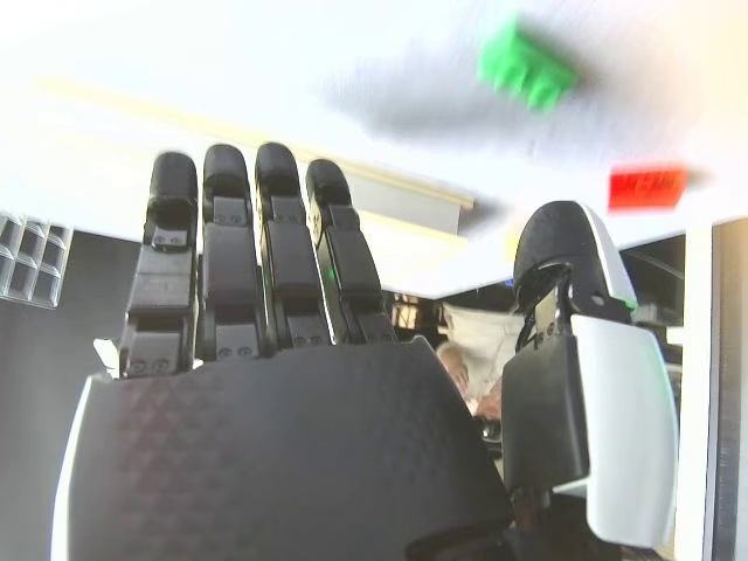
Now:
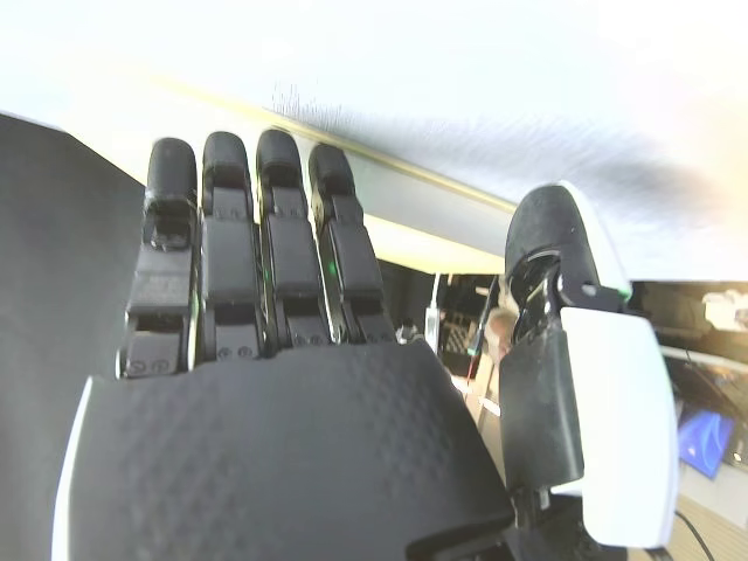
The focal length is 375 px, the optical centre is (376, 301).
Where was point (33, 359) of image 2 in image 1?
[48, 386]
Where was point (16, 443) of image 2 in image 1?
[33, 455]
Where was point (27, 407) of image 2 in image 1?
[43, 425]
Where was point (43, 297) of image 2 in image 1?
[58, 338]
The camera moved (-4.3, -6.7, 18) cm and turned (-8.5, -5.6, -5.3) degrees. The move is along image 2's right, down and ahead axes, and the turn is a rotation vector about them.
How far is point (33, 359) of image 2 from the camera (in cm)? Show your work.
In image 1: (48, 386)
Lens distortion: too large to triangulate
Estimated depth ≈ 42.3 cm
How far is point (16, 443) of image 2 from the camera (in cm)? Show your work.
In image 1: (33, 455)
Lens distortion: too large to triangulate
Estimated depth ≈ 41.5 cm
